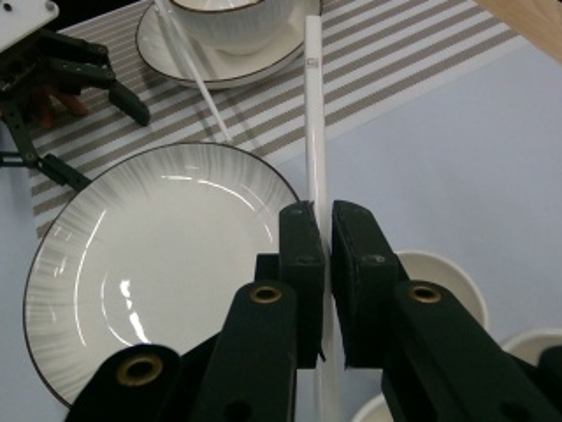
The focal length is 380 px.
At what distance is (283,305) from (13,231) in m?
0.331

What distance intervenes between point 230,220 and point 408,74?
206 millimetres

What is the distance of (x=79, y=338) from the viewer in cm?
24.1

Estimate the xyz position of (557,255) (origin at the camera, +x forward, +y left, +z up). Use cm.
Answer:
(24.0, -17.8, -2.9)

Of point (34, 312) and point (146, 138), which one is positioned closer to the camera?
point (34, 312)

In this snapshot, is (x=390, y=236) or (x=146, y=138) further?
(x=146, y=138)

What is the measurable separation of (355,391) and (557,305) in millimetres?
133

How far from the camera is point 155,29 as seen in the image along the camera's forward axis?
387mm

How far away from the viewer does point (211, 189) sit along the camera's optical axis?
28.3 cm

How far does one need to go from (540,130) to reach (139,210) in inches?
12.23

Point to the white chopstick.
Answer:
(315, 115)

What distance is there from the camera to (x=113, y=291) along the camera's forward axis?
0.261 m

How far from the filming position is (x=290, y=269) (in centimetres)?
7.6

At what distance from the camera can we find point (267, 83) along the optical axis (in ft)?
1.167

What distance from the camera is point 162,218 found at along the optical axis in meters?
0.283

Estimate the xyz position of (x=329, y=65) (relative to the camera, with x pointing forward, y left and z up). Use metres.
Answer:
(0.355, -0.045, 0.135)

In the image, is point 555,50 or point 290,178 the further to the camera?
point 555,50

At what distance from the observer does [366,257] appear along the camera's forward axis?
76mm
